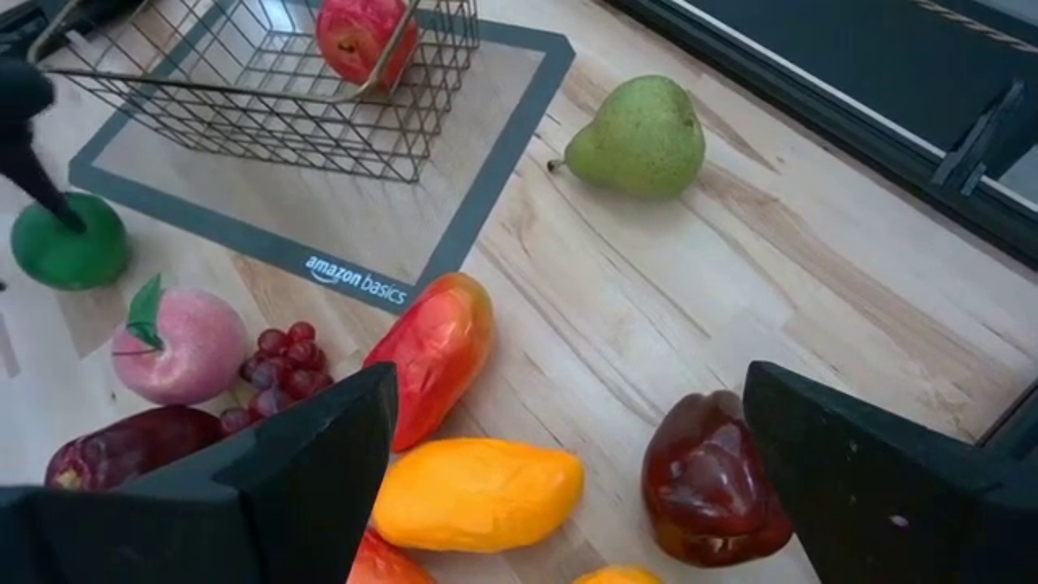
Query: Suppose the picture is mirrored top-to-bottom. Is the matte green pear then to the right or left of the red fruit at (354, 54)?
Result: right
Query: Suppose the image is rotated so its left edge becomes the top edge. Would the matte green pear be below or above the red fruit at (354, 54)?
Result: below
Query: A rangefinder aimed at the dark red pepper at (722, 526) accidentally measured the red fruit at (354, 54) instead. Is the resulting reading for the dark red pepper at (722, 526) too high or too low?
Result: too high
